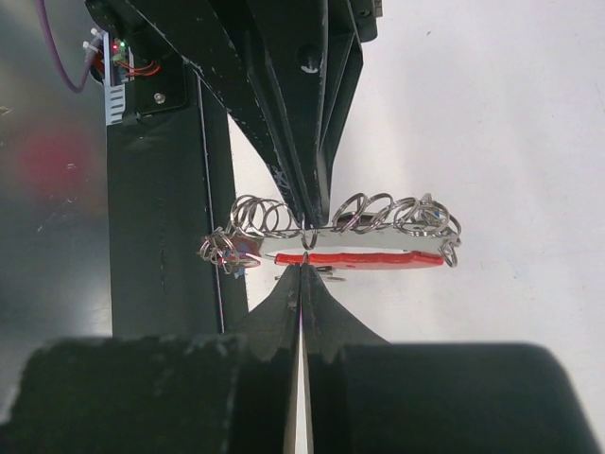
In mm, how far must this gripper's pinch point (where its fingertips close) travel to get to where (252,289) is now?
287

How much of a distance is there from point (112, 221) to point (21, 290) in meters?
0.142

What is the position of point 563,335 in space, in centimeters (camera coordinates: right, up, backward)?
(27.5, -10.9, -38.6)

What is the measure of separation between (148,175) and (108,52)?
20.1cm

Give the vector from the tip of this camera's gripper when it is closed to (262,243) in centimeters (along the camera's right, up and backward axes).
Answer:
(-2.2, 1.1, -6.1)

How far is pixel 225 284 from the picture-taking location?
0.432 meters

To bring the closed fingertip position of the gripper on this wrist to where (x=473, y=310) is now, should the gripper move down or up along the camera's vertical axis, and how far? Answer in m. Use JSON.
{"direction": "down", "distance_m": 0.068}

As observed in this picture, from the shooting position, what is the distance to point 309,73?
11.2cm

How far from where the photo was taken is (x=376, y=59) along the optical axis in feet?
1.539

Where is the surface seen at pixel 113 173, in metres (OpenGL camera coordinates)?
(-0.242, 0.075, -0.468)

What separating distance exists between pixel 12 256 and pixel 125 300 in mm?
166

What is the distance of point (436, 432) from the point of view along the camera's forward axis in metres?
0.029

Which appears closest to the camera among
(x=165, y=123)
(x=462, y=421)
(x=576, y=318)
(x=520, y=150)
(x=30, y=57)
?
(x=462, y=421)

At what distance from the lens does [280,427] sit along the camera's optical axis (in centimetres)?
6.2

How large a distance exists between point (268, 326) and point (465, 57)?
0.489 metres

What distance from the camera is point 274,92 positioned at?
0.122 m

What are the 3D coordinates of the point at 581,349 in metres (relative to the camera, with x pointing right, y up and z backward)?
(0.291, -0.123, -0.382)

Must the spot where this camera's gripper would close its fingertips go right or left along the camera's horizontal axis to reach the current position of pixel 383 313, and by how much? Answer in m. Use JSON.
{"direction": "right", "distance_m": 0.090}

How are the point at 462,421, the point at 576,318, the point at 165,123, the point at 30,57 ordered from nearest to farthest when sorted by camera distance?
the point at 462,421
the point at 576,318
the point at 165,123
the point at 30,57

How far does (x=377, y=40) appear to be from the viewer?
474 mm

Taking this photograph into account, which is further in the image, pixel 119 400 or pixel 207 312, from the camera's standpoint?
pixel 207 312

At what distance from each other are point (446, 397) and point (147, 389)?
0.082ft

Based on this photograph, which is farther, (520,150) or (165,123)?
(165,123)

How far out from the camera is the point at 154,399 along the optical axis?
1.20 inches

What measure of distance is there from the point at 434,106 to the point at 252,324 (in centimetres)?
43.6

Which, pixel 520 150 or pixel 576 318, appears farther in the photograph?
pixel 520 150

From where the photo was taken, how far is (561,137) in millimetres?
426
